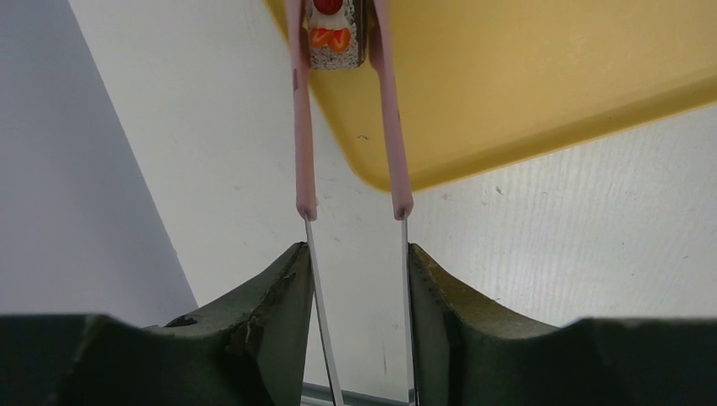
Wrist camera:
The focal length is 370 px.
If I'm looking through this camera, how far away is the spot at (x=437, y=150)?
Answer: approx. 24 centimeters
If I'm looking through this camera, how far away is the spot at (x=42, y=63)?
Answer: approx. 27 centimeters
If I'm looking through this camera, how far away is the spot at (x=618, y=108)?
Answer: approx. 20 centimeters
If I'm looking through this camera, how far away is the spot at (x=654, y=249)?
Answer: approx. 24 centimeters
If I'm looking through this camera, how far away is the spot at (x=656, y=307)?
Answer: approx. 26 centimeters
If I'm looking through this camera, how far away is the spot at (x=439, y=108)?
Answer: approx. 22 centimeters
